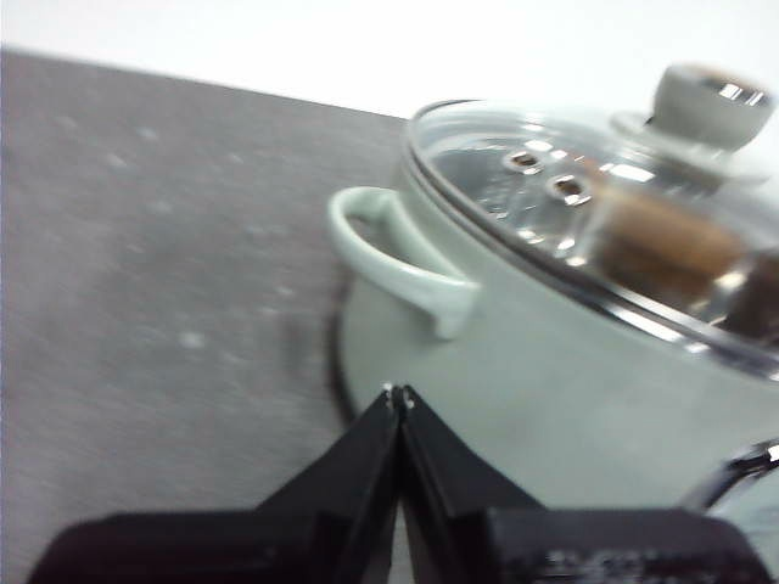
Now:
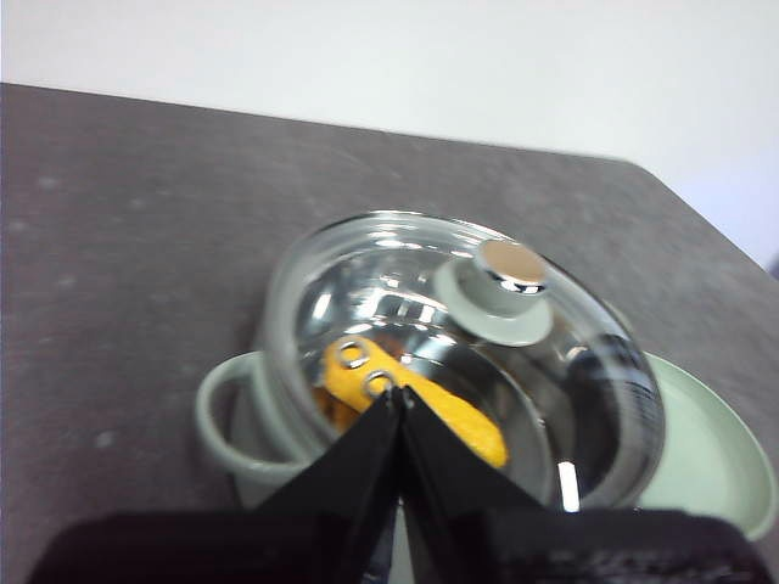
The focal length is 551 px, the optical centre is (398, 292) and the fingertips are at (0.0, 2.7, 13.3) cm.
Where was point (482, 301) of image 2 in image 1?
[689, 125]
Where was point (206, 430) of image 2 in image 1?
[345, 234]
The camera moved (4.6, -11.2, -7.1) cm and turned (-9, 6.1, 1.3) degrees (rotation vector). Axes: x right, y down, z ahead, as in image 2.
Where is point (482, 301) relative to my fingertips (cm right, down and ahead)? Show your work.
Same point in image 1: (689, 125)
Lens distortion: small
Corrected for the turn = (689, 125) rotated by (9, -6.1, -1.3) degrees = (628, 30)
Shift in y = 30 - 301 = -271 px
Pixels from centre = 30 - 292 = -262 px
Depth = (focal length × move down - pixels from centre × move ahead) / shift = (551 × (-11.2) - (-262) × (-7.1)) / (-271) = (-6171.2 - 1860.2) / (-271) = -8031.4 / (-271) = 29.6 cm
Right of the camera = (x - centre x) × depth / focal length = (482 - 398) × 29.6 / 551 = 4.5 cm
Down from the camera = (y - centre y) × depth / focal length = (301 - 292) × 29.6 / 551 = 0.5 cm
From the fingertips = (right, down, depth) - fingertips = (4.5, 0.5, 29.6) - (0.0, 2.7, 13.3) = (4.5, -2.2, 16.3) cm
Between the fingers? no
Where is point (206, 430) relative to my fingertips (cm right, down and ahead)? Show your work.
Same point in image 1: (345, 234)
Lens distortion: small
Corrected for the turn = (345, 234) rotated by (9, -6.1, -1.3) degrees = (280, 144)
Shift in y = 144 - 430 = -286 px
Pixels from centre = 144 - 292 = -148 px
Depth = (focal length × move down - pixels from centre × move ahead) / shift = (551 × (-11.2) - (-148) × (-7.1)) / (-286) = (-6171.2 - 1050.8) / (-286) = -7222 / (-286) = 25.3 cm
Right of the camera = (x - centre x) × depth / focal length = (206 - 398) × 25.3 / 551 = -8.8 cm
Down from the camera = (y - centre y) × depth / focal length = (430 - 292) × 25.3 / 551 = 6.3 cm
From the fingertips = (right, down, depth) - fingertips = (-8.8, 6.3, 25.3) - (0.0, 2.7, 13.3) = (-8.8, 3.6, 12.0) cm
Between the fingers? no
